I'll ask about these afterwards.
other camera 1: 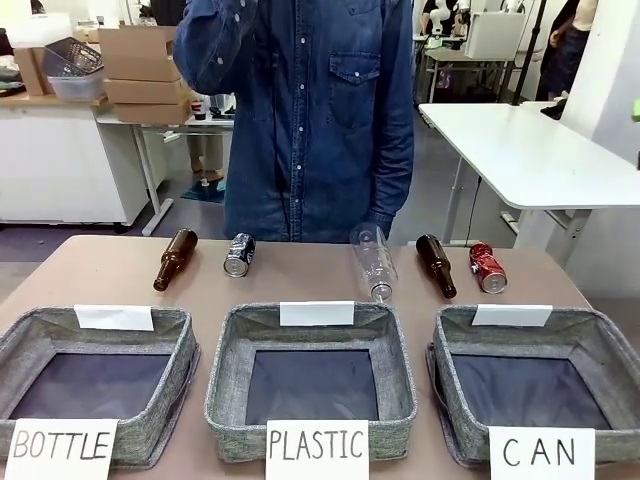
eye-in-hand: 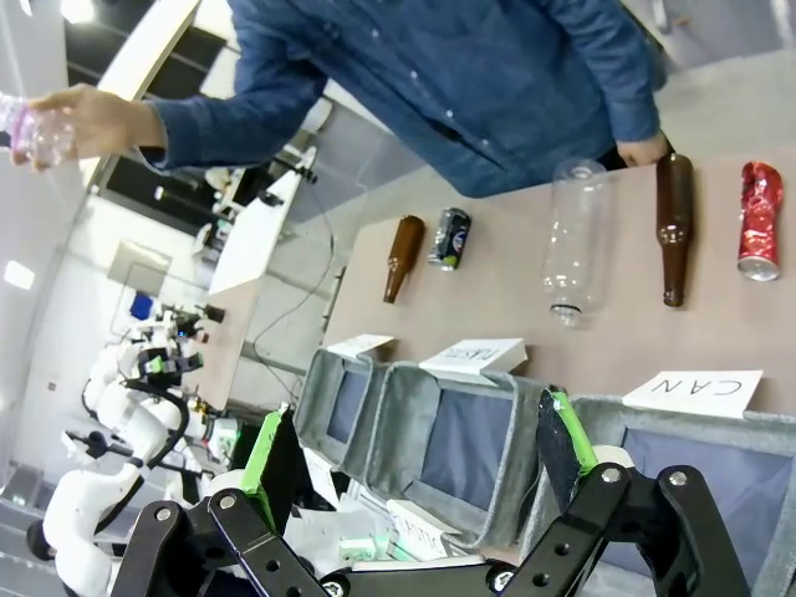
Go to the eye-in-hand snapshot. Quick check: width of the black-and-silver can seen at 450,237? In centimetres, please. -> 5.6 cm
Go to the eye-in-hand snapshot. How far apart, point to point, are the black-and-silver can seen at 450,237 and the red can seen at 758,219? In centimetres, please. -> 54.3 cm
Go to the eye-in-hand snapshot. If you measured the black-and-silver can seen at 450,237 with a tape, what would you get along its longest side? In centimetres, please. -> 11.5 cm
